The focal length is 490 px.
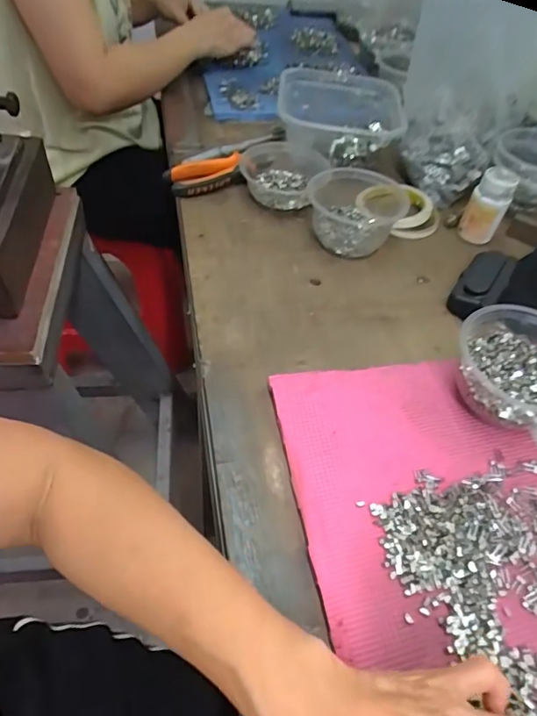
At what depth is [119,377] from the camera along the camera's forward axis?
100.3 centimetres

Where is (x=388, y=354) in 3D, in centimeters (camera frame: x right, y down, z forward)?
(12.3, -0.4, 50.2)

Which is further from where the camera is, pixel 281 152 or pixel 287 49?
pixel 287 49

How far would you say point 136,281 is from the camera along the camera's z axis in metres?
1.119

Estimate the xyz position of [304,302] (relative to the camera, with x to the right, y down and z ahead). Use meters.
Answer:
(0.038, -0.060, 0.526)

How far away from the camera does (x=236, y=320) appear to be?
50.0cm

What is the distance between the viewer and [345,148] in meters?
0.668

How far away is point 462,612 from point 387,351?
0.815 ft

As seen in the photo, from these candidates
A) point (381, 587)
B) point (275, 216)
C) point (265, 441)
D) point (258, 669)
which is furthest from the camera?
point (275, 216)

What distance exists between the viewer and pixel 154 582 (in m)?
0.272

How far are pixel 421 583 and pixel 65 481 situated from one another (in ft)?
0.817

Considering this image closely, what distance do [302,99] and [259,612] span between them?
2.314 ft

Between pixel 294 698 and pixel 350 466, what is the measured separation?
0.186 meters

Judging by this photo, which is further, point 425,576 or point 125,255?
point 125,255

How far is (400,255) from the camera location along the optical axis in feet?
1.928

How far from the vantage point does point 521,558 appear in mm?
359

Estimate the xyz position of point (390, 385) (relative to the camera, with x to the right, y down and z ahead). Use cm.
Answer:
(11.2, 2.5, 44.9)

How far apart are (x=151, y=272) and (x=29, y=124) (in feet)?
1.305

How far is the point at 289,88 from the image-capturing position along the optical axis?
0.691m

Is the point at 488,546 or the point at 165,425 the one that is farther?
the point at 165,425

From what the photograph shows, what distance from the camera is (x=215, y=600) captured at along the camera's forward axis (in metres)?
0.266

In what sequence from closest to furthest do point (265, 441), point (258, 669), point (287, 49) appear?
point (258, 669) → point (265, 441) → point (287, 49)

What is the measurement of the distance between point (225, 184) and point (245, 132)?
0.159 metres
